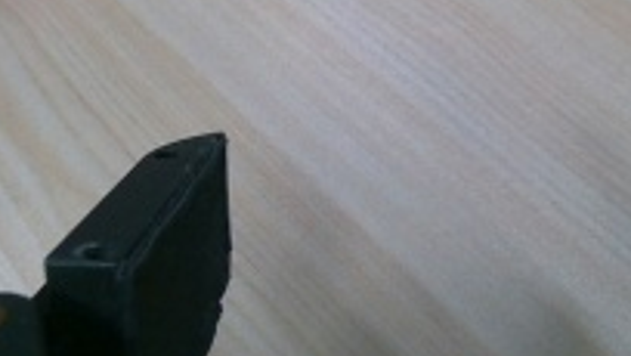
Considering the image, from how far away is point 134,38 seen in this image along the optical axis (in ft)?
0.533

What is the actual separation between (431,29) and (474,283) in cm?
6.0

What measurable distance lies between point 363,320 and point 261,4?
0.080 m

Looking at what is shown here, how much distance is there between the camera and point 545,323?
12.3 cm

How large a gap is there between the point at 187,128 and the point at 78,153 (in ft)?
0.078

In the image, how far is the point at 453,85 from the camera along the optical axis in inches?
5.74

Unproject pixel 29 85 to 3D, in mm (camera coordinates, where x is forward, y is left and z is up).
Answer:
(160, 66, 22)

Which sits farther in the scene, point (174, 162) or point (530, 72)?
point (530, 72)

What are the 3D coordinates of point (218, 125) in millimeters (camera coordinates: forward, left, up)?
(149, 21, 12)

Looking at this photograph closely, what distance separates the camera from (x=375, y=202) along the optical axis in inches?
5.39

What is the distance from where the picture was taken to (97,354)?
0.068 m

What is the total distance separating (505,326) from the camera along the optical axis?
0.123 m

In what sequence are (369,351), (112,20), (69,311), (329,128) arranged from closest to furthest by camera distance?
1. (69,311)
2. (369,351)
3. (329,128)
4. (112,20)

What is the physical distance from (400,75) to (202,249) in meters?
0.079

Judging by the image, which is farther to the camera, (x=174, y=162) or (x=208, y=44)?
(x=208, y=44)

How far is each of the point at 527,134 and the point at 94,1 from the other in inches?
4.31

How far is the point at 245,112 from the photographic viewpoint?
150 millimetres

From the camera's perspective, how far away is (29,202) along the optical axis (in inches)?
5.80

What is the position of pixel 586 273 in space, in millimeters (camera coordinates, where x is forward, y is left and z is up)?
(125, -51, -18)

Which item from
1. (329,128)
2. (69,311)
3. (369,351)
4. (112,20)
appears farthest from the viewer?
(112,20)

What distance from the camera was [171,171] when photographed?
83 mm

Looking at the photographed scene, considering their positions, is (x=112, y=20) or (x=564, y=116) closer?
(x=564, y=116)
